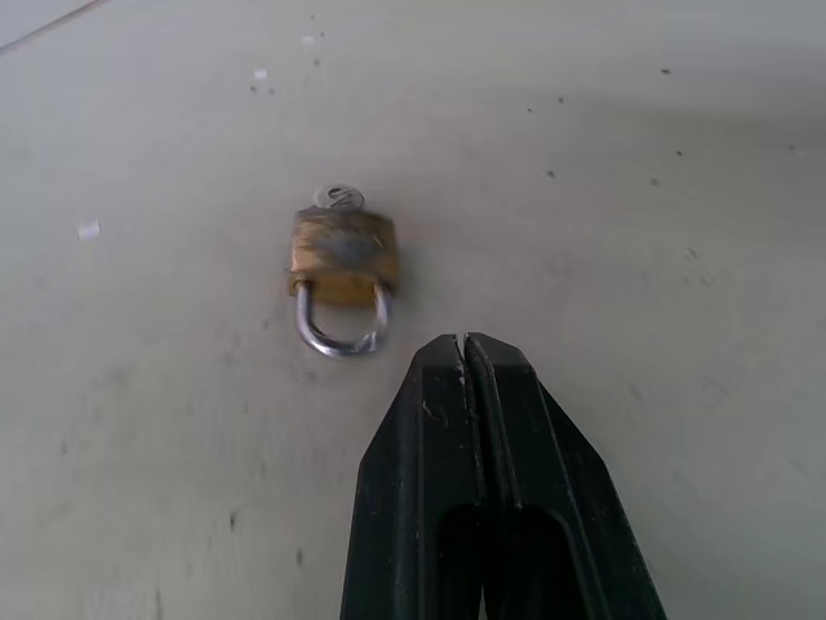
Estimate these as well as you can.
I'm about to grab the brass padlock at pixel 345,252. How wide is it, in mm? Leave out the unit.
23
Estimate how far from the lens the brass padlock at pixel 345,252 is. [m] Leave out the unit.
0.110
